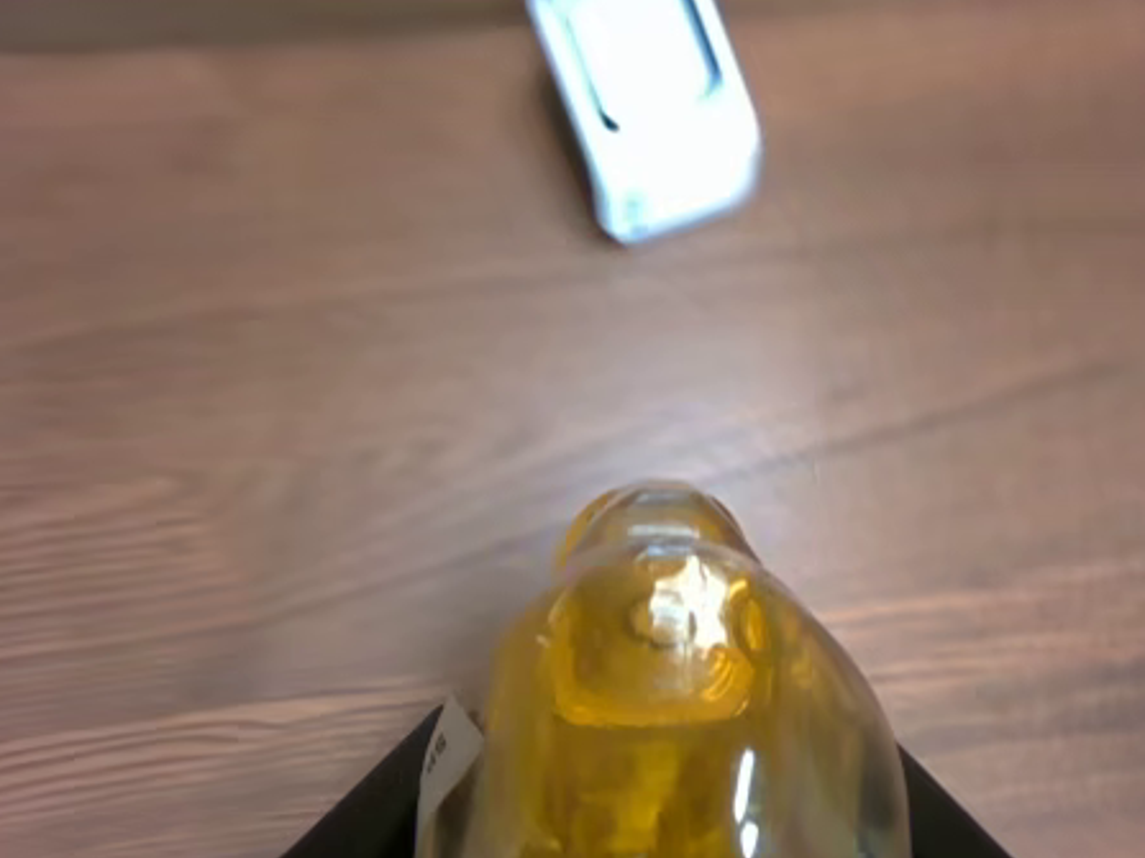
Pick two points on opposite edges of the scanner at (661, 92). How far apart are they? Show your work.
Real size ≈ 9.6 cm
Endpoints: (566, 123), (739, 68)
Apparent size = sqrt((739 - 566)^2 + (123 - 68)^2) = 182 px
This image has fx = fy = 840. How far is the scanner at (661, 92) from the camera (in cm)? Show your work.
Distance = focal length * real size / apparent size = 840 * 9.6 / 182 = 44.3 cm
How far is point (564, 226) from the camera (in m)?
0.48
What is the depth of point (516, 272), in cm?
47.5
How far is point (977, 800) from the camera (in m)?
0.45
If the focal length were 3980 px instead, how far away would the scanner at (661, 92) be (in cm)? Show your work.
Distance = focal length * real size / apparent size = 3980 * 9.6 / 182 = 209.9 cm
